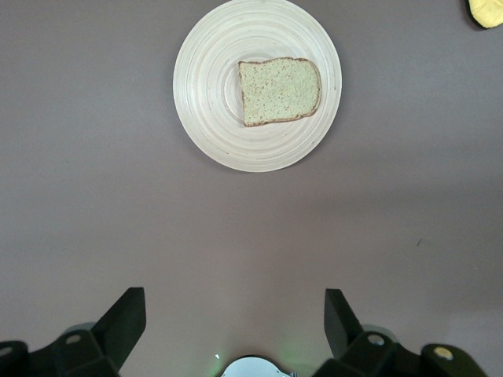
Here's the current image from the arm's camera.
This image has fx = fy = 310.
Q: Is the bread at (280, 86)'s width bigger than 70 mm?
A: Yep.
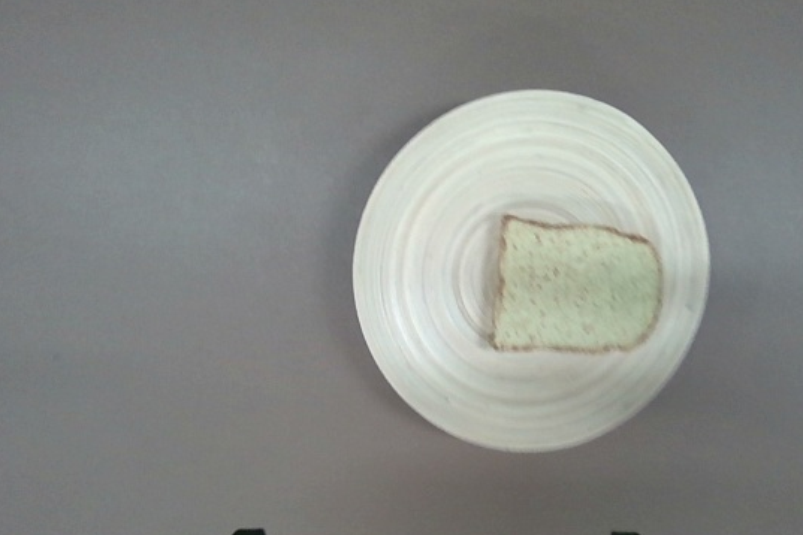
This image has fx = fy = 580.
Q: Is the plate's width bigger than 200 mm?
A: Yep.
